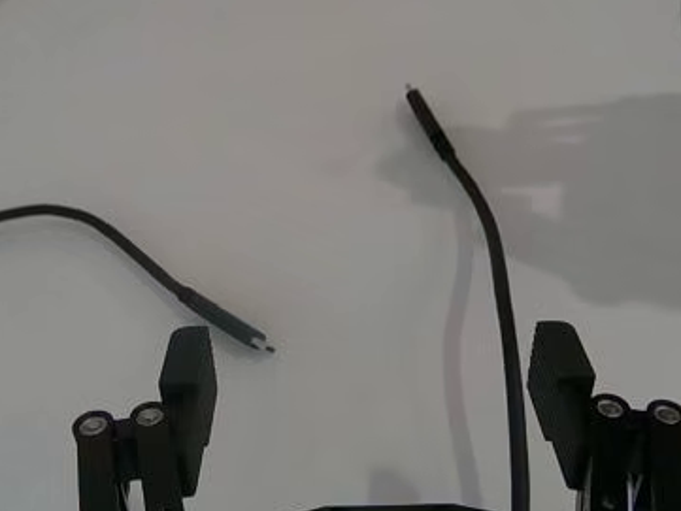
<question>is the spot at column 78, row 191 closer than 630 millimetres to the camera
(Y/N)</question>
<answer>Y</answer>
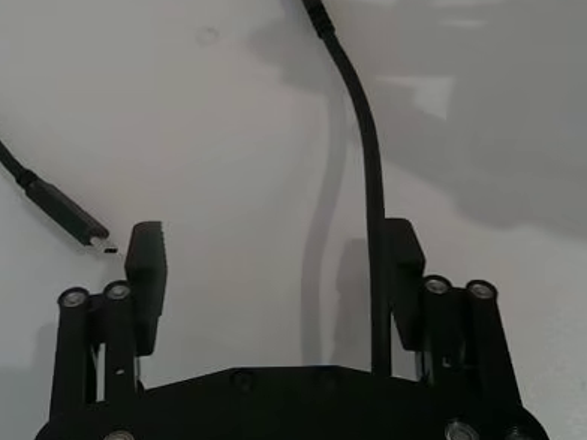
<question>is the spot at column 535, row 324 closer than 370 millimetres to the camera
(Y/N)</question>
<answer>Y</answer>
